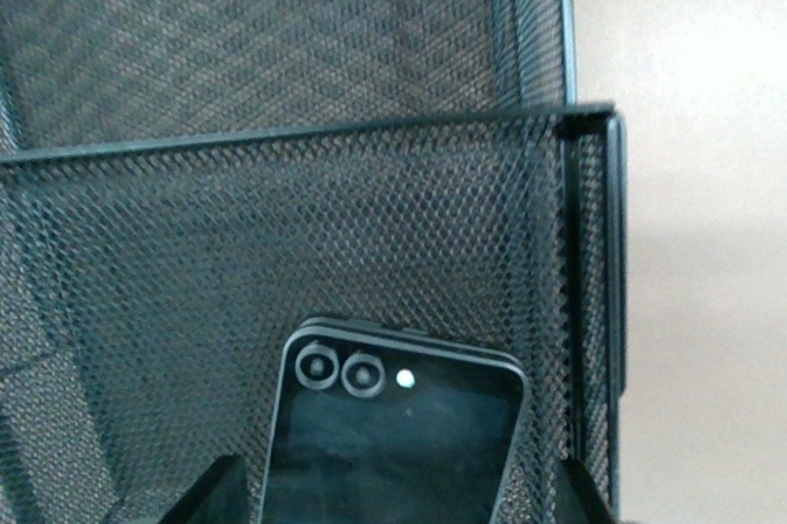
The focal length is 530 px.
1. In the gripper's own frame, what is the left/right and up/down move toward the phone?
0.3 cm left, 1.3 cm up
